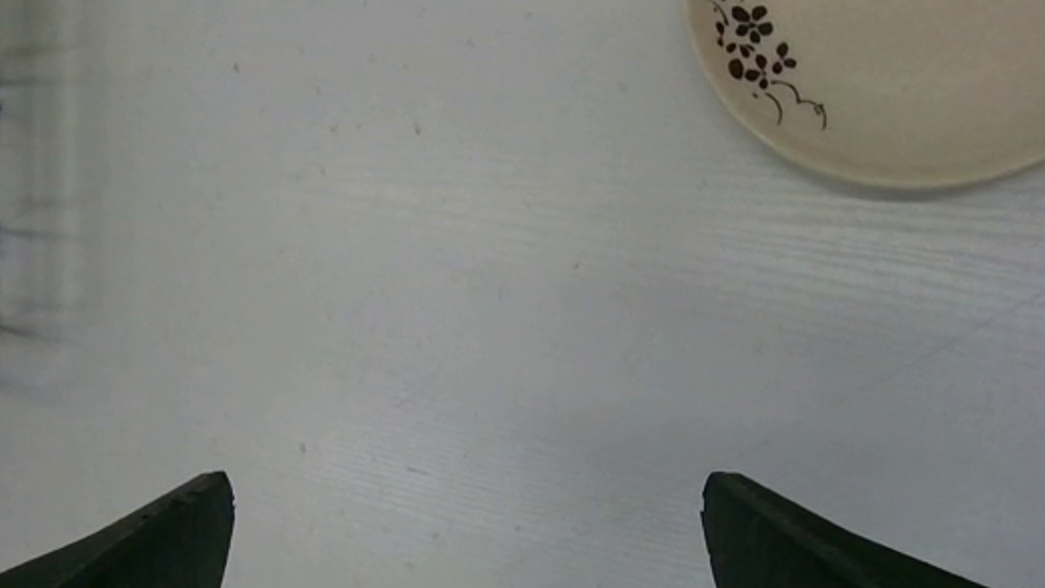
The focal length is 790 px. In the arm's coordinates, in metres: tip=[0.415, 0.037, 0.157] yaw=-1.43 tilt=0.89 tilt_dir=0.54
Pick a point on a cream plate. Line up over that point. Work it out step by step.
Cream plate: at (901, 35)
Going straight down, the gripper lands at: (660, 413)
Error right in the picture ≈ 0.080 m
Error up in the picture ≈ 0.124 m
Picture right, in the arm's axes = (cos(yaw), sin(yaw)) = (cos(-1.43), sin(-1.43)) = (0.140, -0.990)
Picture up, in the arm's axes = (-sin(yaw), cos(yaw)) = (0.990, 0.140)
Move = error right × picture right + error up × picture up = 0.080 × (0.140, -0.990) + 0.124 × (0.990, 0.140) = (0.134, -0.062) m
Goal = tip + move = (0.415, 0.037) + (0.134, -0.062) = (0.549, -0.025) m
Length of the move = √(0.134² + (-0.062)²) = 0.148 m
Lined up before moving (within 0.02 m)? 0.148 ≥ 0.02, so no
